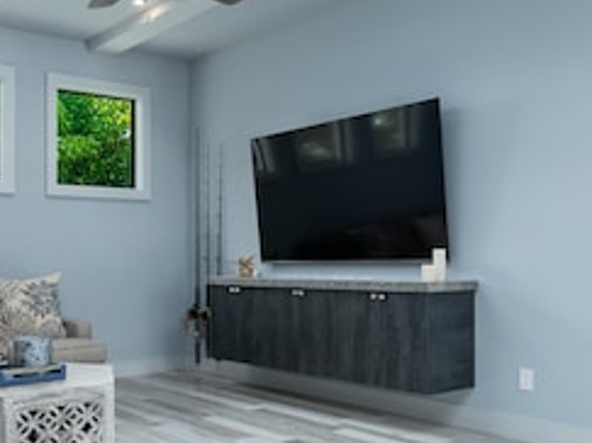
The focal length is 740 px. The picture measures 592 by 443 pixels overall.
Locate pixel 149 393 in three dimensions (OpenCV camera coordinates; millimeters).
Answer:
(-1127, 1317, 5478)

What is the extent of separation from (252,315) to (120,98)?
7.97 feet

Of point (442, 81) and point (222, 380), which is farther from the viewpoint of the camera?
point (222, 380)

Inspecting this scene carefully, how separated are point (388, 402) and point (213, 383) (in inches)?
63.9

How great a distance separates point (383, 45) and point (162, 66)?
2376 millimetres

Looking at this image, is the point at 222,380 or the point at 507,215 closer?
the point at 507,215

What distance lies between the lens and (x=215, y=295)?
5881 millimetres

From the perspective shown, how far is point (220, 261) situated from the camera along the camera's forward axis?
6.55m

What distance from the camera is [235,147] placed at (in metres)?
6.47

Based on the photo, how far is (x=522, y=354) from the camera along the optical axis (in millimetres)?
4435

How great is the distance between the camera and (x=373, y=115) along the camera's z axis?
5042mm

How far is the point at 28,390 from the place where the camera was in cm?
316

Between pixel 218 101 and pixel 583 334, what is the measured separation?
12.3 ft

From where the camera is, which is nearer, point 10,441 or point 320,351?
point 10,441

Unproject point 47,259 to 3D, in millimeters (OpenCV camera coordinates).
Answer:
(-2060, 314, 5881)

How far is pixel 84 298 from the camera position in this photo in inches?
240

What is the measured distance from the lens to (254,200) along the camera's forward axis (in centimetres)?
621

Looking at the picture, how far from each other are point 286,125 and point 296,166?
510mm

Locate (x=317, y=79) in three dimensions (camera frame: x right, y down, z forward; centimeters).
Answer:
(13, -106, 574)

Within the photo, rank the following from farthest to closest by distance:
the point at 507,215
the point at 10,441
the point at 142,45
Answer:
the point at 142,45 > the point at 507,215 > the point at 10,441

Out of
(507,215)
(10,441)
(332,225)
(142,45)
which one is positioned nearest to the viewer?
(10,441)

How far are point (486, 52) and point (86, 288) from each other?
3.58 m

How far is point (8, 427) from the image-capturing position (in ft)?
9.90
